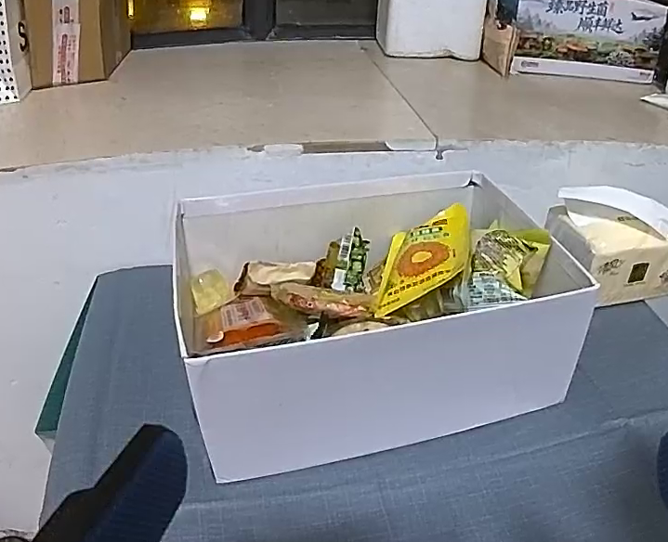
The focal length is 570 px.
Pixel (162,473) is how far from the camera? I'd estimate 104 millimetres.
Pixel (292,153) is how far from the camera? I'd estimate 558 millimetres.
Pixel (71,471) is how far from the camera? I'd estimate 376 millimetres.
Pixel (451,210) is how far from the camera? I'd estimate 510 millimetres.
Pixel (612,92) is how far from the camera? I'd estimate 799 millimetres.
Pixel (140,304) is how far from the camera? I'd estimate 546 millimetres.
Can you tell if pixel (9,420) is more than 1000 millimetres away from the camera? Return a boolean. False
